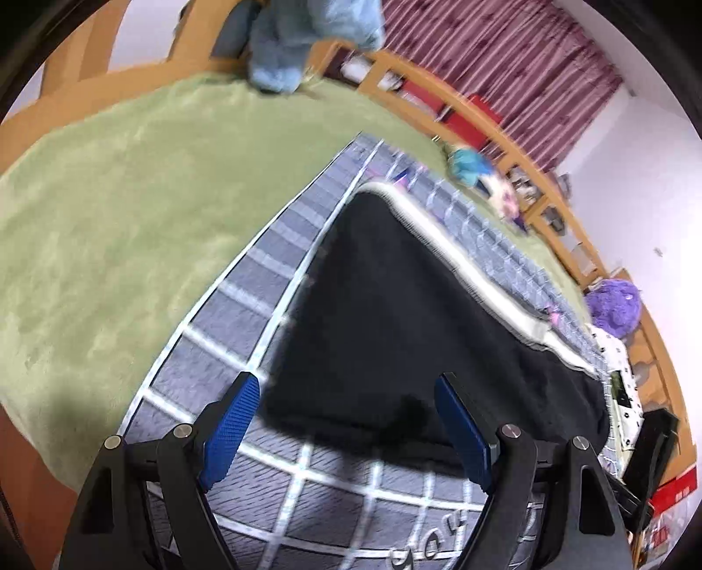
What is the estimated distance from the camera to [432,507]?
0.430 ft

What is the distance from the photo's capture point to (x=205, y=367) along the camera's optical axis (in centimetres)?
11.8

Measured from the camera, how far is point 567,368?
335 mm

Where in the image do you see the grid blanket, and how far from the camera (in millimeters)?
(245, 280), 160 millimeters

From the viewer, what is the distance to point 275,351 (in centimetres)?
14.4

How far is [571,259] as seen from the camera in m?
1.126

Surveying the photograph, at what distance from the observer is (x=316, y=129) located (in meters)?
0.409

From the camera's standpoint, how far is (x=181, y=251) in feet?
0.482

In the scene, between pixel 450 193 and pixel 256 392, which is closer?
pixel 256 392

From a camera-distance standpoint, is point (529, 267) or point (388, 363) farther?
point (529, 267)

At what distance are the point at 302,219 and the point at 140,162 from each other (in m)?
0.167

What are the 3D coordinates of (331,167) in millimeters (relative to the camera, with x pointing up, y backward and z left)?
(180, -322, 20)

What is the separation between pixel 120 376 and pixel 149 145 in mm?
232

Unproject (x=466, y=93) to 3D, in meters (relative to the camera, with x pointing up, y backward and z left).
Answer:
(1.741, -1.546, -0.988)

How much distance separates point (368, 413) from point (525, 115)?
9.019 feet

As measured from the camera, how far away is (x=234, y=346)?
133mm

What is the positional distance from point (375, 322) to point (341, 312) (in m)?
0.023

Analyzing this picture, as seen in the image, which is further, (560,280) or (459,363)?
(560,280)
